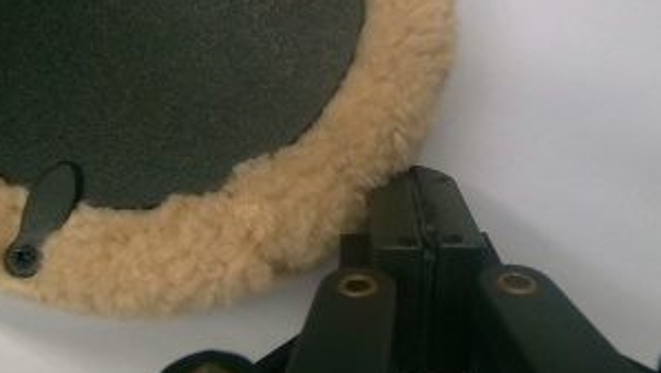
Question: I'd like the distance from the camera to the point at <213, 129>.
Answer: Approx. 106 mm.

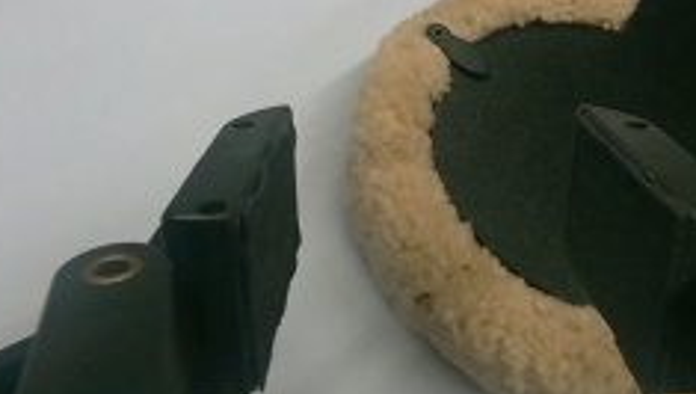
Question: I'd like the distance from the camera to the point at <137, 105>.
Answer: Approx. 188 mm.

